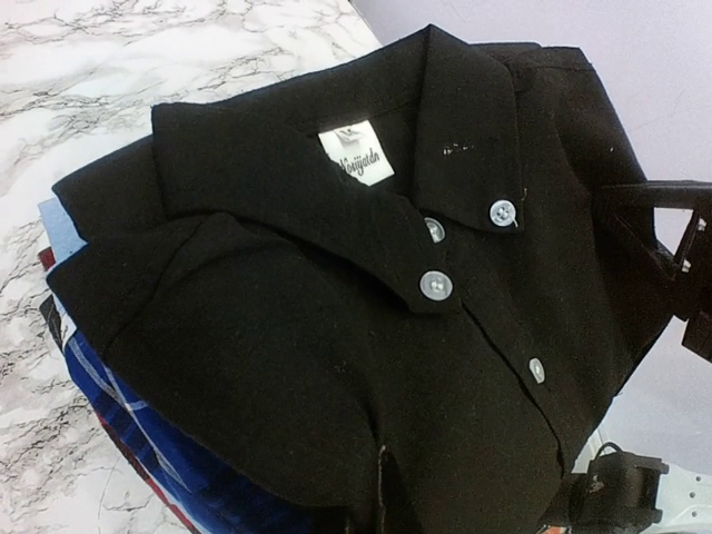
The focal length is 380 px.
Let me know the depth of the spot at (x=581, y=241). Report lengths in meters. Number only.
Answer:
0.169
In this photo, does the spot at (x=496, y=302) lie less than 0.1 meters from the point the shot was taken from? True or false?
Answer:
False
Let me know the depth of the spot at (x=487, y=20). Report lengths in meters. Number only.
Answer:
0.408
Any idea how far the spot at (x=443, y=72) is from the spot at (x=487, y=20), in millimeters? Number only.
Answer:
375
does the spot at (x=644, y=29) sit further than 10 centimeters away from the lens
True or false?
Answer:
True
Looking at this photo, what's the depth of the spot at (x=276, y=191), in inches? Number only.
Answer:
4.4
